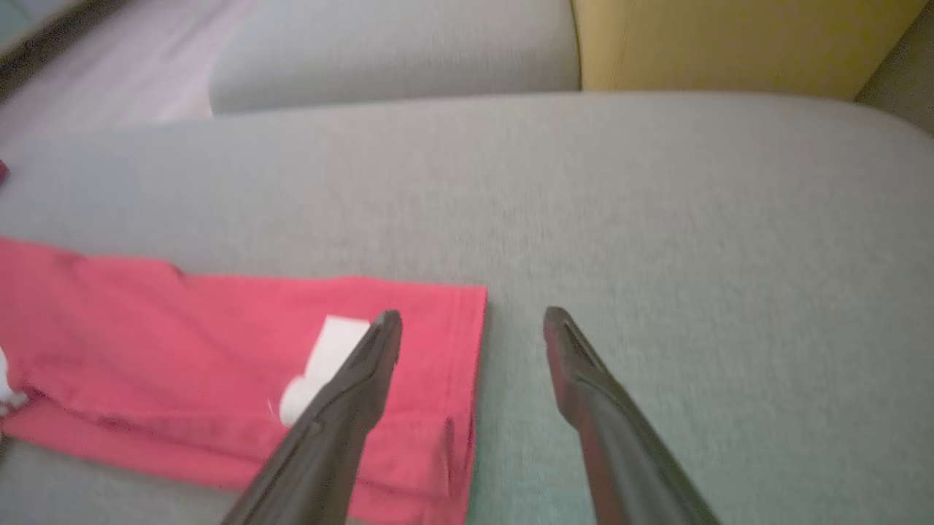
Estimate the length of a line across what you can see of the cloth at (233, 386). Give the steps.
Physical size ~ 12.1 cm
Endpoints: (223, 487), (244, 277)
Apparent size = sqrt((244 - 223)**2 + (487 - 277)**2) = 211 px
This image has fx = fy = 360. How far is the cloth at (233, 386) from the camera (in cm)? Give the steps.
Depth = focal length * physical size / apparent size = 360 * 12.1 / 211 = 20.6 cm
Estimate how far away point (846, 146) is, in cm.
25.6
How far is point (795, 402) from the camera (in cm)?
16.6
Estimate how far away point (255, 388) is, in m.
0.19
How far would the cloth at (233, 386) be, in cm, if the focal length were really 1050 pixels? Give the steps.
Depth = focal length * physical size / apparent size = 1050 * 12.1 / 211 = 60.2 cm
